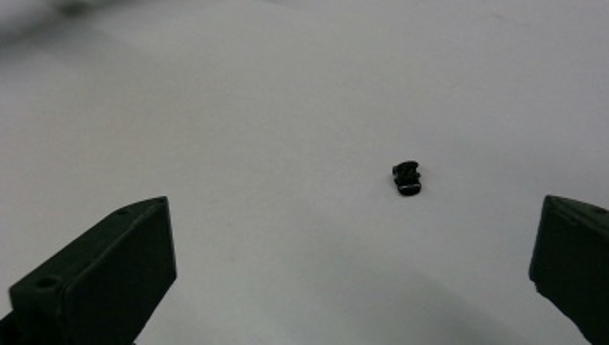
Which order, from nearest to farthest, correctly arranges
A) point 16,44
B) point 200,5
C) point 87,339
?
point 87,339 < point 200,5 < point 16,44

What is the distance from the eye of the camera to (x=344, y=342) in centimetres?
13.0

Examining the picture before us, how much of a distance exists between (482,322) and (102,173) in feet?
0.688

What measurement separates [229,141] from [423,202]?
114 mm

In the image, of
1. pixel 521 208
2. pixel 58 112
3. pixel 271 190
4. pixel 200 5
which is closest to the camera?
pixel 521 208

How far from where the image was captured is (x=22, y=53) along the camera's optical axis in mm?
355

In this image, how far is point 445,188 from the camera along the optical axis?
0.163 metres

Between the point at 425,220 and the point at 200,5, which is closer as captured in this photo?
the point at 425,220

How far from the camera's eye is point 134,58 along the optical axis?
30.1cm

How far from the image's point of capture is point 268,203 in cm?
17.9

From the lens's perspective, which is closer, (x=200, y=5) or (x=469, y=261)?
(x=469, y=261)

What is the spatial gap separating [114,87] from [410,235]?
0.242 metres

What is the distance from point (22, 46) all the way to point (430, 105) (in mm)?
387

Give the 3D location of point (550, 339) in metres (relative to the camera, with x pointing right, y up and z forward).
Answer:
(0.082, -0.055, 0.117)

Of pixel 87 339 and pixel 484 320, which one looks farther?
pixel 484 320

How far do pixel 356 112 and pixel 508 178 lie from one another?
8.6 centimetres

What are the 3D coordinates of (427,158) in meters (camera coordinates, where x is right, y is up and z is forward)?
(0.059, 0.007, 0.176)

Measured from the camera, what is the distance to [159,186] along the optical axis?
202 millimetres

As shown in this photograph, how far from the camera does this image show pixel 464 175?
0.166 meters

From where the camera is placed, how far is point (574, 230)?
0.241ft

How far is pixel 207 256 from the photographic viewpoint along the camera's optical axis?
0.166 m

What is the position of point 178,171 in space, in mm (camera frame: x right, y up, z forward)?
(-70, 0, 206)

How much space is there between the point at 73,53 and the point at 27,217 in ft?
0.611
